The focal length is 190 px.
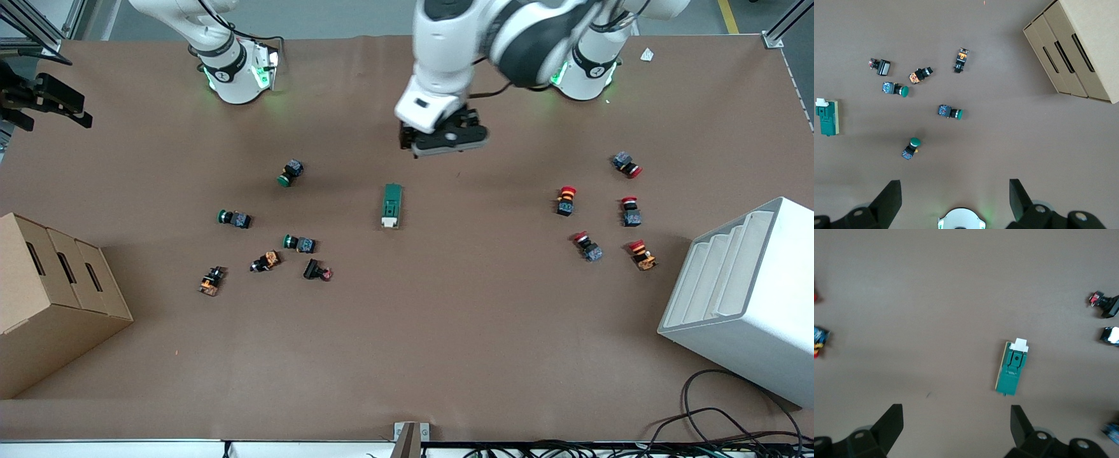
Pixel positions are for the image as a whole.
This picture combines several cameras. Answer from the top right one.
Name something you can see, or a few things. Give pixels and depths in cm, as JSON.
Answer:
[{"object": "load switch", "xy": [827, 118], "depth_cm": 62.0}]

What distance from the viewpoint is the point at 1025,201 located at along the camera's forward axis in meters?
0.115

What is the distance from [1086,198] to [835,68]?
1.036m

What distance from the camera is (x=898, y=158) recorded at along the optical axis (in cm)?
68.8

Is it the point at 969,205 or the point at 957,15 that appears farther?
the point at 969,205

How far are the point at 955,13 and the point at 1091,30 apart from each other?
1.289 feet

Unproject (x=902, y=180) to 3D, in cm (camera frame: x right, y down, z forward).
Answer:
(-25.3, 25.2, 70.7)

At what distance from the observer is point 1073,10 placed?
0.344 meters

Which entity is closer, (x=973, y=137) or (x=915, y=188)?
(x=973, y=137)

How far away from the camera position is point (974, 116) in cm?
64.9

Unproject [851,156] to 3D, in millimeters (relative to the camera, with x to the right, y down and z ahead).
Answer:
(-437, 157, 691)

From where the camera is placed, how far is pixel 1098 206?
713mm

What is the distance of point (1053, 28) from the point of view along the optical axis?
417 mm

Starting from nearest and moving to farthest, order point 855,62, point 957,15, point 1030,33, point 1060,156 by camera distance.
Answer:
point 1030,33
point 957,15
point 855,62
point 1060,156

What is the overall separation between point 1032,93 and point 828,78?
704 millimetres

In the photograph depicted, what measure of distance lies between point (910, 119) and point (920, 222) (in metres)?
0.429

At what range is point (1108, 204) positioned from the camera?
0.710 metres

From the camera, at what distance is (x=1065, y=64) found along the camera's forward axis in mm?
462
